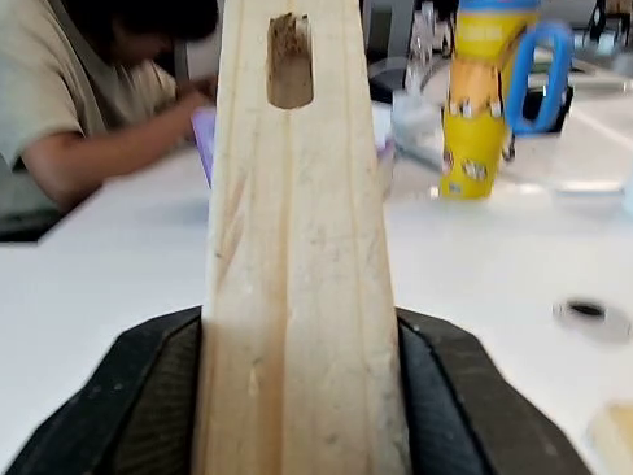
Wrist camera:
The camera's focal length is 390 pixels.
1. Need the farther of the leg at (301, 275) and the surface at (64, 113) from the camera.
The surface at (64, 113) is deeper.
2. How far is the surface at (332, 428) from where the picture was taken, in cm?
It's 6.8 cm away.
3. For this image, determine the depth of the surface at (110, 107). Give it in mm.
Close to 826 mm.
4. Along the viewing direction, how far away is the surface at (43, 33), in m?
Around 0.674 m.
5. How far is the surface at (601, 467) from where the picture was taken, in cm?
The depth is 22.8 cm.
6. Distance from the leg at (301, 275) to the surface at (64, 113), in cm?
My estimate is 72.6 cm.
